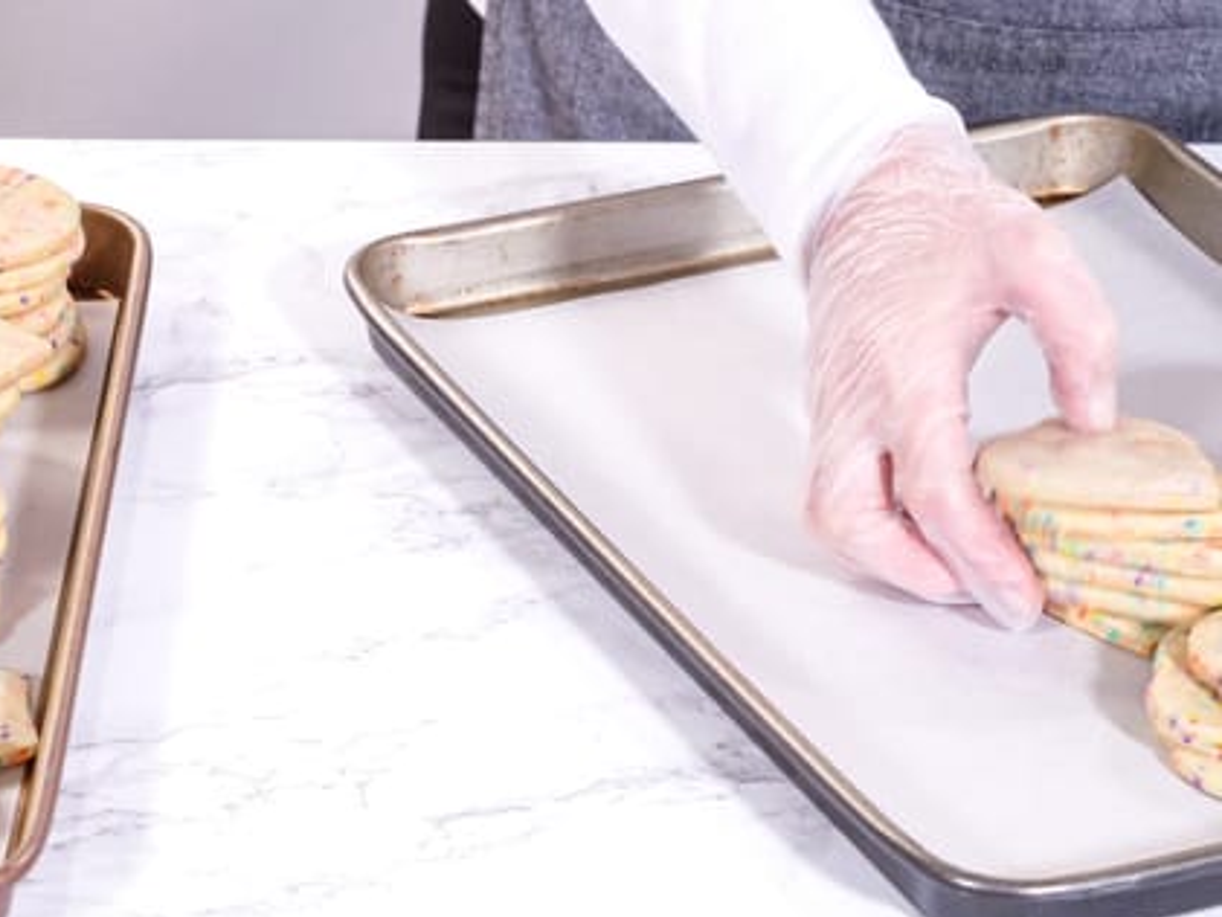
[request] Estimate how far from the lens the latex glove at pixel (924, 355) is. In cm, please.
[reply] 115.5 cm
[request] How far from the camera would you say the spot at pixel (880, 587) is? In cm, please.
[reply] 117.6 cm
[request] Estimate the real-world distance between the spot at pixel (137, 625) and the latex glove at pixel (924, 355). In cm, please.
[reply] 26.0 cm
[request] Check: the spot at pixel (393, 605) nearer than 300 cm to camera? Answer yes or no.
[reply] yes
